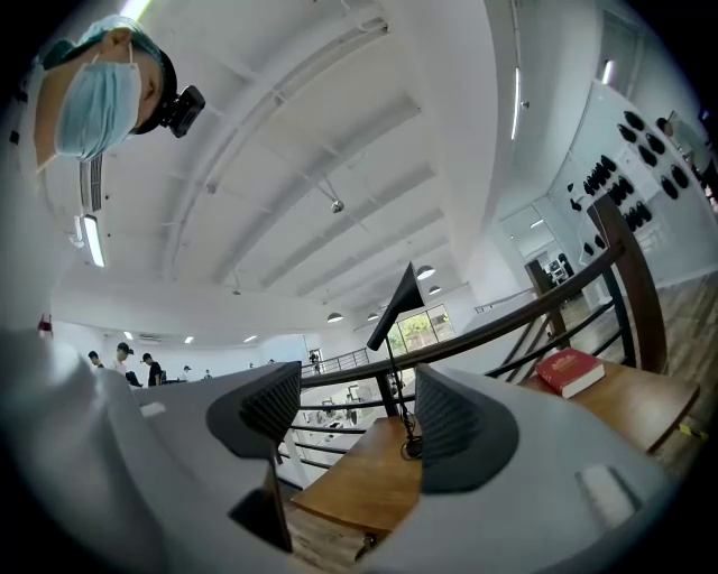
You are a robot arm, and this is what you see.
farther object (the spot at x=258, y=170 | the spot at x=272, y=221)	The spot at x=272, y=221
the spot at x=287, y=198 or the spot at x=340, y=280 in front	The spot at x=287, y=198
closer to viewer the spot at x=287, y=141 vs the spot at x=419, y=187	The spot at x=287, y=141
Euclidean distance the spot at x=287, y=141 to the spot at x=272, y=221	1.54 metres
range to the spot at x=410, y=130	2.21 metres
